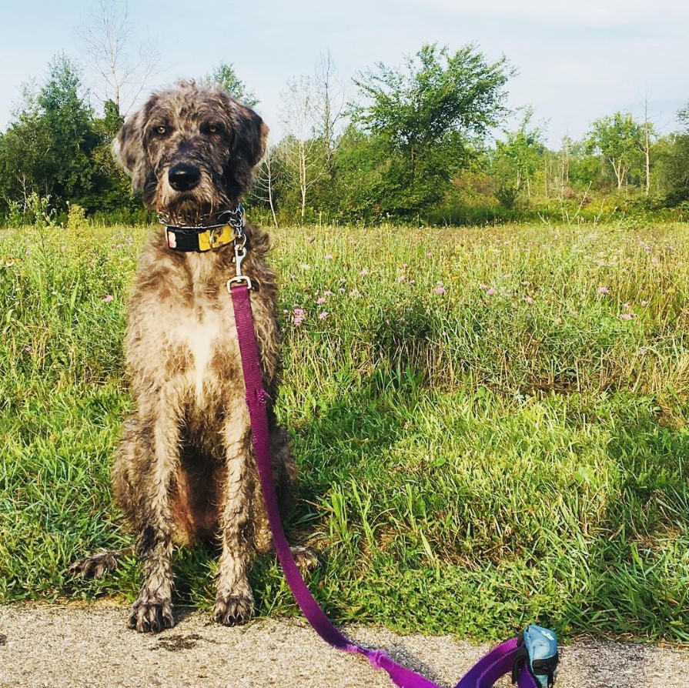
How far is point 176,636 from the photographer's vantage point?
2.69 m

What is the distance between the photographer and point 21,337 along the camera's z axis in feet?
19.0

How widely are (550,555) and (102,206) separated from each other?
44072mm

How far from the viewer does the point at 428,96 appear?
141ft

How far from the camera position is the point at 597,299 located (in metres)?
6.16

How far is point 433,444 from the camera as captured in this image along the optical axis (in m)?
4.23

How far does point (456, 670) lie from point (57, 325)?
4.60 meters

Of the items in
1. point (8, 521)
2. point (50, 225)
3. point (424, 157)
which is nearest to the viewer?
point (8, 521)

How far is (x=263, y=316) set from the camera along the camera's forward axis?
10.2ft

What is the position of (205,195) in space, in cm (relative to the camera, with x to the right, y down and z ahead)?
(-60, -64, 294)

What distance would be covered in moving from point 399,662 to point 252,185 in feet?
7.25

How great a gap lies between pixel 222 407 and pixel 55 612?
42.4 inches

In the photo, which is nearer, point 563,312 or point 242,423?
point 242,423

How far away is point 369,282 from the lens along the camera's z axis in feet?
21.4

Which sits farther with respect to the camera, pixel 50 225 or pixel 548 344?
pixel 50 225

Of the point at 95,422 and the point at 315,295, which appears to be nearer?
the point at 95,422

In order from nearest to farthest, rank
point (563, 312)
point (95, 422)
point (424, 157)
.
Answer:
point (95, 422), point (563, 312), point (424, 157)

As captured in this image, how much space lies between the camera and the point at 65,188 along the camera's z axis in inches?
1708

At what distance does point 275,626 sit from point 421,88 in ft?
148

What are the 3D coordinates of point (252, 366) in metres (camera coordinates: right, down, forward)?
(-0.38, 0.09, 2.83)

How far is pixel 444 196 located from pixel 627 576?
42.9 m

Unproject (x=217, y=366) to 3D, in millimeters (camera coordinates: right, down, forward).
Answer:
(-548, 98, 2947)

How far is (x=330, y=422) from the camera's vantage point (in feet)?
15.9
